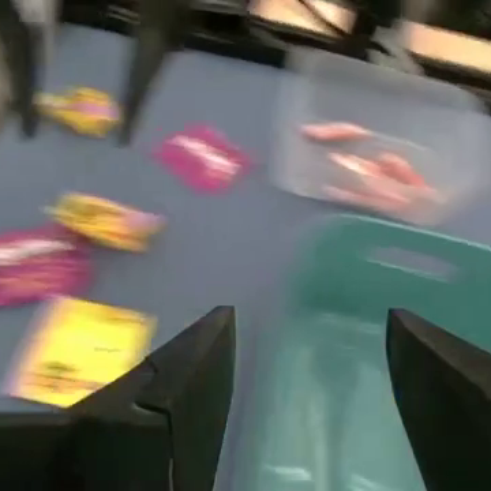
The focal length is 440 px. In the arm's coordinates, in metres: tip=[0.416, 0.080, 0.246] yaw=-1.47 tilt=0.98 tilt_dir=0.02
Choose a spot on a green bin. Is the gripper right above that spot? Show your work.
Green bin: at (463, 303)
Spot straight below the gripper: (248, 476)
Offset right in the image ≈ 0.156 m
Offset up in the image ≈ 0.112 m
Image right, in the arm's axes = (cos(yaw), sin(yaw)) = (cos(-1.47), sin(-1.47)) = (0.101, -0.995)
Image up, in the arm's axes = (-sin(yaw), cos(yaw)) = (0.995, 0.101)
Move = offset right × image right + offset up × image up = 0.156 × (0.101, -0.995) + 0.112 × (0.995, 0.101) = (0.127, -0.144) m
Target = tip + move = (0.416, 0.080) + (0.127, -0.144) = (0.543, -0.064) m
Length of the move = √(0.127² + (-0.144)²) = 0.192 m
Lined up (within 0.02 m)? 0.192 ≥ 0.02, so no
